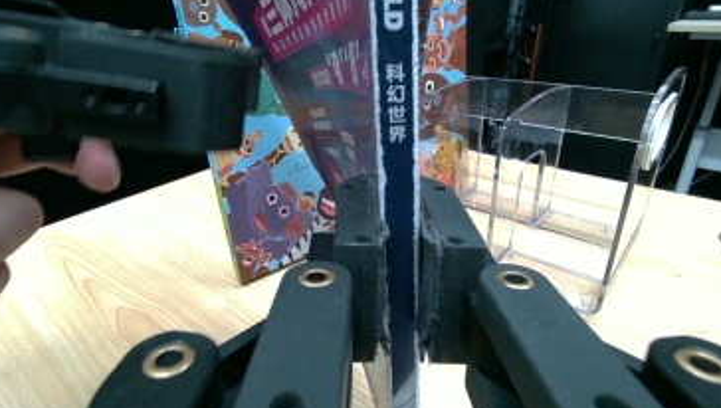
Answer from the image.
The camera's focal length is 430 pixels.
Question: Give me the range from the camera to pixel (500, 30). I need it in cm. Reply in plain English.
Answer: Pixel (500, 30) lies at roughly 187.7 centimetres from the camera.

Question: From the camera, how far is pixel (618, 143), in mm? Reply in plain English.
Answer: Seen from the camera, pixel (618, 143) lies at a depth of 1505 millimetres.

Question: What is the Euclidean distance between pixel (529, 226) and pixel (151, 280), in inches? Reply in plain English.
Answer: The direct distance between pixel (529, 226) and pixel (151, 280) works out to 13.1 inches.

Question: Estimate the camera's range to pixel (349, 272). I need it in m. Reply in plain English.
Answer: Seen from the camera, pixel (349, 272) lies at a depth of 0.077 metres.

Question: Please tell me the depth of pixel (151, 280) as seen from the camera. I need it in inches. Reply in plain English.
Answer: Looking through the camera, pixel (151, 280) is about 13.6 inches away.

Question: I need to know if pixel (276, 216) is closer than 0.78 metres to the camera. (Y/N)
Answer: Y

